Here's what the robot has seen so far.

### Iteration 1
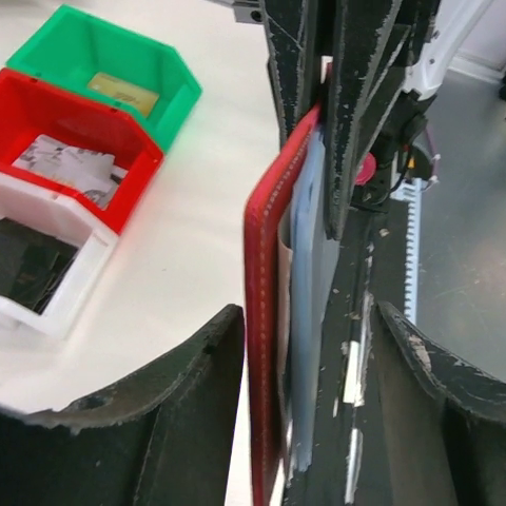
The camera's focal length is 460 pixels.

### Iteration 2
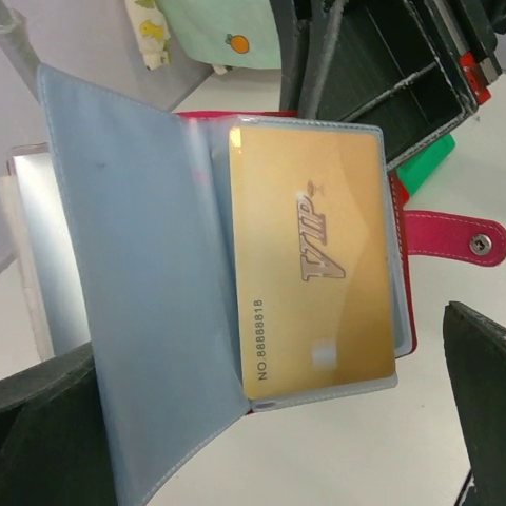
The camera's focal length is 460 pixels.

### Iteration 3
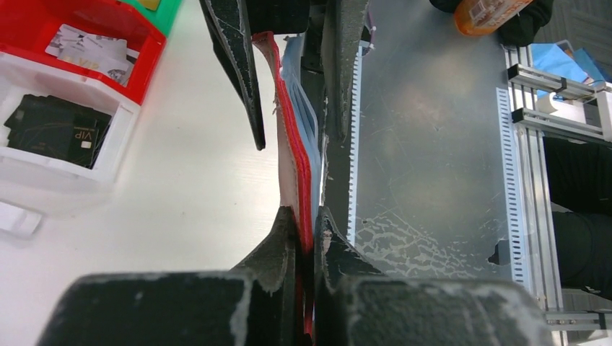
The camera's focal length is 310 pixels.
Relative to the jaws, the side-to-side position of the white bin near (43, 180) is 35.6 centimeters left.
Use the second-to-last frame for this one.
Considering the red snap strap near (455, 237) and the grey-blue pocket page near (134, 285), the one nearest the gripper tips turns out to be the grey-blue pocket page.
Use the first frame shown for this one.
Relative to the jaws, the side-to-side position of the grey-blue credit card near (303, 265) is 0.1 centimeters left.
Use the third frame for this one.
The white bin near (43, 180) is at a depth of 41.6 centimeters.
